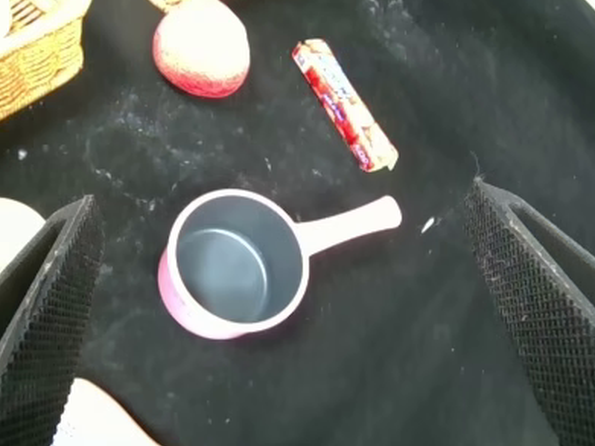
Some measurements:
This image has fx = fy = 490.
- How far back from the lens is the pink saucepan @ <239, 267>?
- about 34.5 cm
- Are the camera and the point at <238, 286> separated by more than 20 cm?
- yep
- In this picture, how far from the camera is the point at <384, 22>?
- about 51.4 cm
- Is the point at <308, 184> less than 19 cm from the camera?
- nope
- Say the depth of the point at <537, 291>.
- about 10.2 cm
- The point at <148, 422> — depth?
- about 28.3 cm
